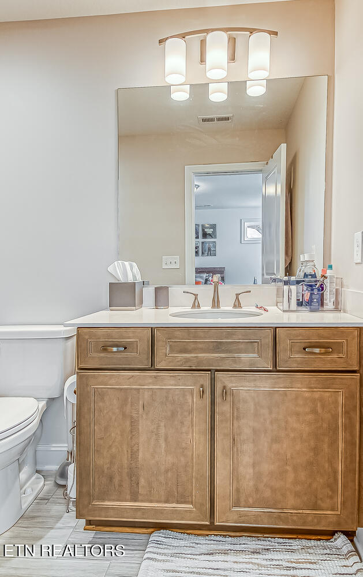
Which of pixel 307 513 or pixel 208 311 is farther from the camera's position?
pixel 208 311

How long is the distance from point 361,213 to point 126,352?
1.08 meters

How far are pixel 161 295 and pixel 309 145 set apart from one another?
105 centimetres

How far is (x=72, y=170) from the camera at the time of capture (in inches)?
82.8

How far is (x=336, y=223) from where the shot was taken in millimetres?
1898

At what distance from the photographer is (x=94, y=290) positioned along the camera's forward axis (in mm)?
2129

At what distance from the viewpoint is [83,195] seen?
2.11 meters

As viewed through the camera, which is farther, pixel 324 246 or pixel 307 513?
pixel 324 246

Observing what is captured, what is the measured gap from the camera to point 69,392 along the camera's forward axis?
1.84 m

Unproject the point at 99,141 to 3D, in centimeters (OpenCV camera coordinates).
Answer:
(-43, -78, 209)

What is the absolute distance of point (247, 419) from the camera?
1470 mm

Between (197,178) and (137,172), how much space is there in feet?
1.05

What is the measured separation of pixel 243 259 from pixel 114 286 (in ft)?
2.20

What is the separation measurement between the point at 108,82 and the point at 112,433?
68.4 inches

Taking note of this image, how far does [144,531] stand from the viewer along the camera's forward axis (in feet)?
5.11

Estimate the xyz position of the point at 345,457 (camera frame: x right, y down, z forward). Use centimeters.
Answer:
(59, 61, 143)

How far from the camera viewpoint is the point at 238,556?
143 cm

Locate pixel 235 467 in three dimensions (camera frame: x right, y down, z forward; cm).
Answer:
(20, 67, 147)

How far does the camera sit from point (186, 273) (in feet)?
6.77

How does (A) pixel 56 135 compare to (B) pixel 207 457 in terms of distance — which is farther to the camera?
(A) pixel 56 135

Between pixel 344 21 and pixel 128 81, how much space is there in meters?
1.06
